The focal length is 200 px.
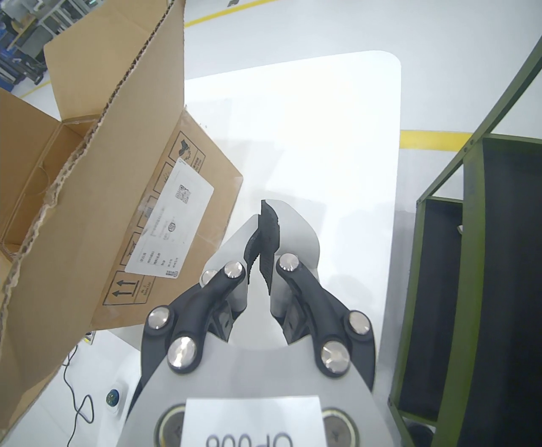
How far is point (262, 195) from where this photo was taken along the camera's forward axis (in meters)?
0.330

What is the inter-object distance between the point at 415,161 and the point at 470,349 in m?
0.758

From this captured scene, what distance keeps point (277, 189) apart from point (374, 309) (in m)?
0.209

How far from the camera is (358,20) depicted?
3.950 feet

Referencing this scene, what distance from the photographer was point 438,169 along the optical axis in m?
0.776

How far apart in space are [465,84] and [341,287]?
129.8cm

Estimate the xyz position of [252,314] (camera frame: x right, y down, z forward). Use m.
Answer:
(-0.014, 0.138, 0.280)

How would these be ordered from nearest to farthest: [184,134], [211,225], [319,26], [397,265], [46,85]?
[184,134] < [211,225] < [397,265] < [319,26] < [46,85]

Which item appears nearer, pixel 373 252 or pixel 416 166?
pixel 373 252

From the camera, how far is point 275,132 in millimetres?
360

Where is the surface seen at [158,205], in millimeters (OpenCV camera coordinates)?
(-103, -11, 201)

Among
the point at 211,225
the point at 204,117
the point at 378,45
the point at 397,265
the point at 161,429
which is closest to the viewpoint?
the point at 161,429

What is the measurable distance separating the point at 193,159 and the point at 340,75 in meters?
0.310

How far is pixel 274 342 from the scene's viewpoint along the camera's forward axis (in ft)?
0.850

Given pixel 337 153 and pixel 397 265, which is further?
pixel 397 265

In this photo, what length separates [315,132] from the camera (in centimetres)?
33.1

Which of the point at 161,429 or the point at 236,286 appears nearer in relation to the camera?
the point at 161,429

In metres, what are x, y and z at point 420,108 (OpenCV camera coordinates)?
(0.757, -0.514, 0.902)

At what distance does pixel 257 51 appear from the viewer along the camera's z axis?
142.6cm

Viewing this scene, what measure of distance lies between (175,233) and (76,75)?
0.282 meters

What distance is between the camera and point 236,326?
28.2 centimetres

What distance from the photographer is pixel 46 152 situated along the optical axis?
1.005 feet

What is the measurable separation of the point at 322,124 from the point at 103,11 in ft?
1.048
